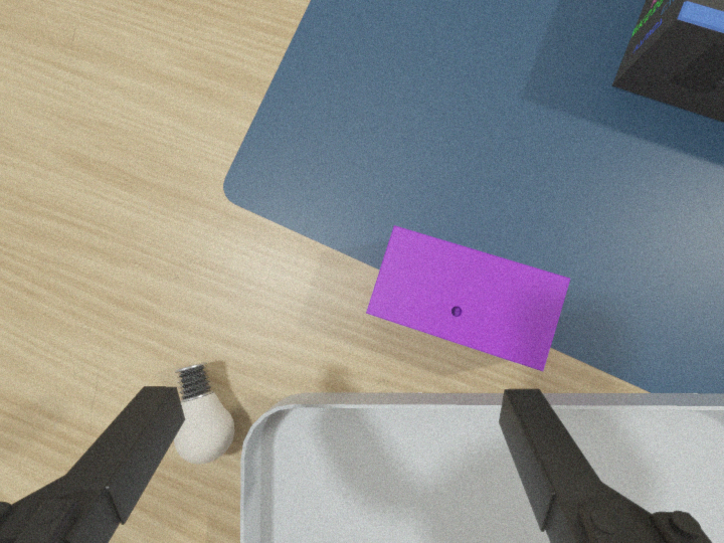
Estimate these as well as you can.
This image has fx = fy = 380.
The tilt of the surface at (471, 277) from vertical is 90°.
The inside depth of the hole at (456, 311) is 7 millimetres.
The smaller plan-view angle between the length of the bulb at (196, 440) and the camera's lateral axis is 75°.
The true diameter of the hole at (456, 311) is 5 millimetres.
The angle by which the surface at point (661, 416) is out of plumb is 90°.
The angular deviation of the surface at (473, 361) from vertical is 90°.
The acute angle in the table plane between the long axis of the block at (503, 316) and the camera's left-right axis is 18°.
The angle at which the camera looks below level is 83°.
